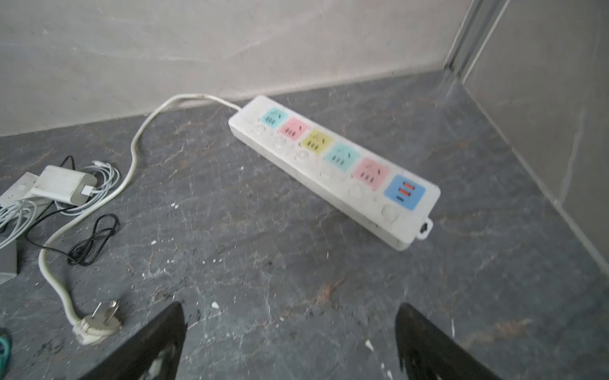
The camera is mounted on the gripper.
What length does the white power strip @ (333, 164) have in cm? 31.3 cm.
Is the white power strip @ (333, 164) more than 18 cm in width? No.
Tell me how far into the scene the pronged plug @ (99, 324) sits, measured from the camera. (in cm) 22.5 cm.
